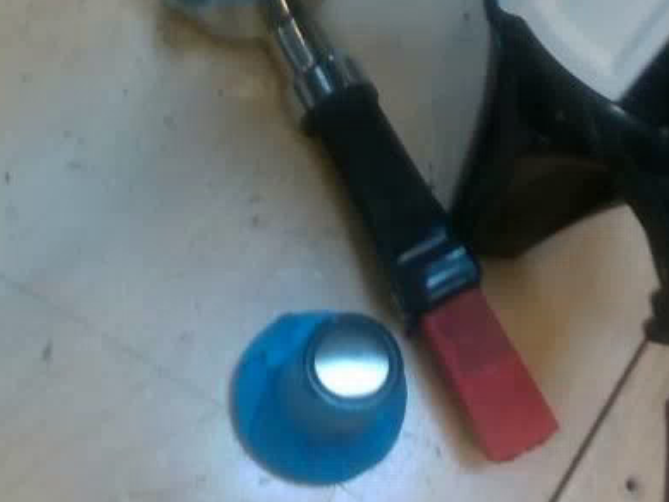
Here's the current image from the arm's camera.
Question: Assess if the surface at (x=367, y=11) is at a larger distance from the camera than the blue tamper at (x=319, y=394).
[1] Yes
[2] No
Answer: 1

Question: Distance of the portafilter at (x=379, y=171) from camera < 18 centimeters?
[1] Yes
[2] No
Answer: 2

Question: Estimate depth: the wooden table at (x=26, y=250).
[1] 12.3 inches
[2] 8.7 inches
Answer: 1

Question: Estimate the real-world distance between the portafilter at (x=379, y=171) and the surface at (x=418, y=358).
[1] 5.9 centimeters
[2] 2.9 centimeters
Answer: 1

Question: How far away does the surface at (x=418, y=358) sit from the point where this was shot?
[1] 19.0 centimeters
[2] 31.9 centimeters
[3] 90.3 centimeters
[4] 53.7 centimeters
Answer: 2

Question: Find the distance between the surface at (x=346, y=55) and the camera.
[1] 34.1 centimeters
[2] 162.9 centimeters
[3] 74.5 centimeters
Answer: 1

